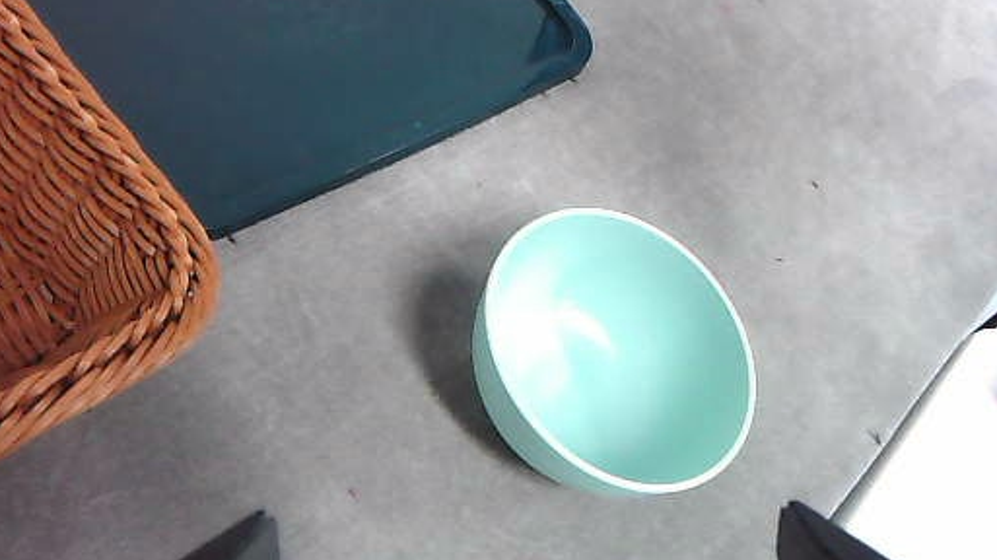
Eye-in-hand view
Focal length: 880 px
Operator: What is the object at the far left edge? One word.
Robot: Basket
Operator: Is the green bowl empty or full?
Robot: It's empty.
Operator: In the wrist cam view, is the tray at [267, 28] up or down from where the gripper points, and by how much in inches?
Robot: 2.2 in up.
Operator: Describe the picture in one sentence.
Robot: A mint-green bowl sits on a grey surface near a woven brown basket and a dark teal tray, with dark gripper tips at the bottom edge.
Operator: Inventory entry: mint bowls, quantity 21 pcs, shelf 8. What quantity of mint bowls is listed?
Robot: 21 pcs
